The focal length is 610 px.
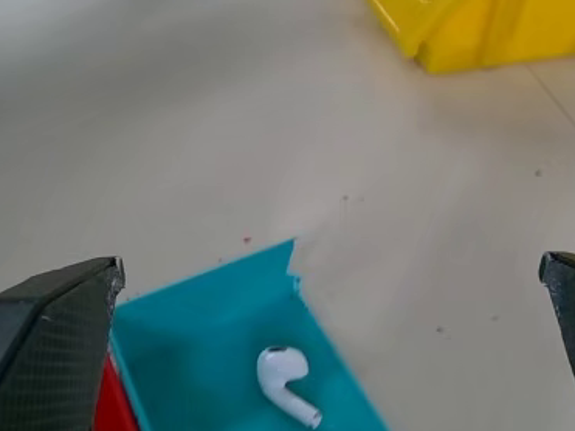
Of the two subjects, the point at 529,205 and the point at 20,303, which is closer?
the point at 20,303

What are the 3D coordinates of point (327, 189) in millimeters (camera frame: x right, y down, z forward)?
(20, -12, 301)

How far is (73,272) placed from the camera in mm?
89

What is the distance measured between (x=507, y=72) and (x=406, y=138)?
9.3 cm

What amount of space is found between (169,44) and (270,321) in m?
0.213

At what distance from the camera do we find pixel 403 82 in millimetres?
364

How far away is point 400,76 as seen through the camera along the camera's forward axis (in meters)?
0.369

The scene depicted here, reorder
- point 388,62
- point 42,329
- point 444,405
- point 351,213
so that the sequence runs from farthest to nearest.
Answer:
point 388,62
point 351,213
point 444,405
point 42,329

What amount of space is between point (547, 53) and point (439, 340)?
0.721 ft

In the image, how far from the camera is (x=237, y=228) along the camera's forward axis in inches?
11.03

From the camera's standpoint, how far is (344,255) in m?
0.273

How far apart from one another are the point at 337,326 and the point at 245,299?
3.9 centimetres

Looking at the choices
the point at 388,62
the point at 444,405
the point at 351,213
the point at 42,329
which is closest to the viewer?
the point at 42,329

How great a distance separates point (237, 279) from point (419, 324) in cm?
7.6

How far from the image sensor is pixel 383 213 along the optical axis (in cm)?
29.2

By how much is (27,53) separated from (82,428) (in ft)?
1.108

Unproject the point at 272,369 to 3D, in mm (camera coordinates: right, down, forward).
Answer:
(-5, 55, 217)

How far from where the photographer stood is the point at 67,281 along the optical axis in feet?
0.273

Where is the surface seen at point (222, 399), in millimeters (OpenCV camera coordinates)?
(-23, 66, 218)

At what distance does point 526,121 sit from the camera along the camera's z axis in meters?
0.343

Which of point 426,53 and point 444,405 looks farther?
point 426,53

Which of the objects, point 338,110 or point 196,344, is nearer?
point 196,344

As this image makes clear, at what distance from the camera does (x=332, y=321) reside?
247mm
